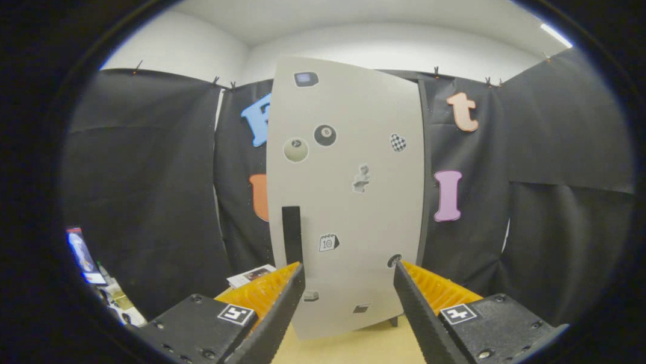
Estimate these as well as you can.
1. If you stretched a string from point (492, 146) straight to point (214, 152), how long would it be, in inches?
71.3
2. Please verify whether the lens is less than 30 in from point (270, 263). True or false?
false
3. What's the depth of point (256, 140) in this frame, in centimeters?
117.5
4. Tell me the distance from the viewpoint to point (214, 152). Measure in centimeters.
122.9
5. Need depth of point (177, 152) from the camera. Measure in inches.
37.8
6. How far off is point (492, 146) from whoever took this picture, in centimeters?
84.4
